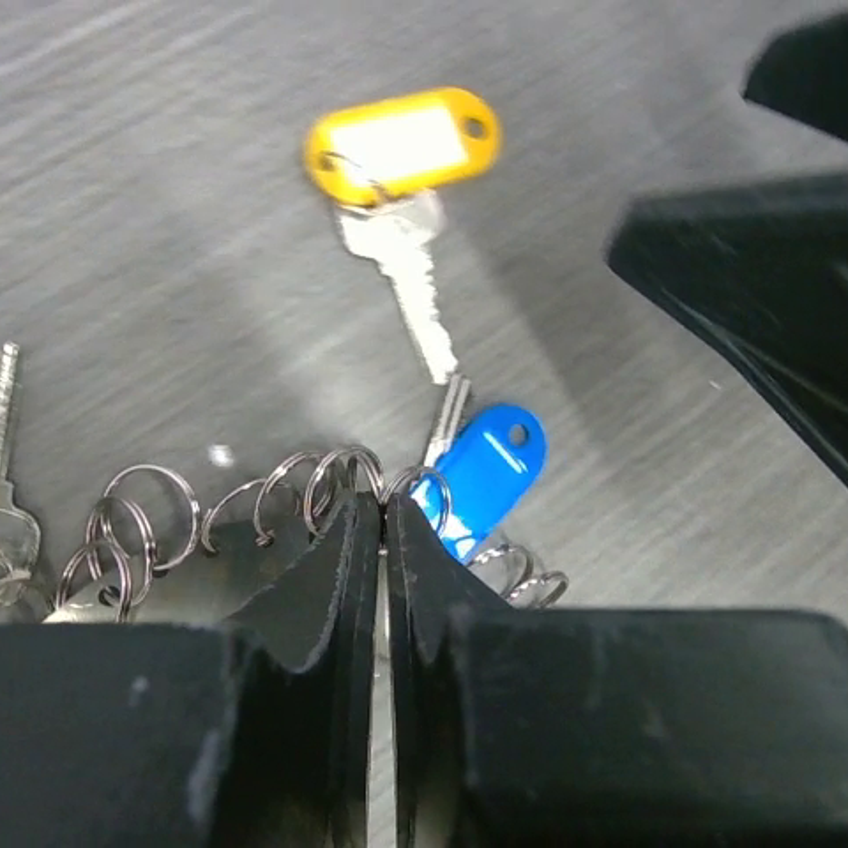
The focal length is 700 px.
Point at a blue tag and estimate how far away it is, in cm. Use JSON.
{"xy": [497, 454], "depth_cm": 16.7}
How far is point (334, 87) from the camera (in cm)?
16.0
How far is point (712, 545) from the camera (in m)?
0.19
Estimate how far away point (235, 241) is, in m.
0.15
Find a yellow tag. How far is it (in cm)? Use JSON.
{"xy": [426, 140], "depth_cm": 16.2}
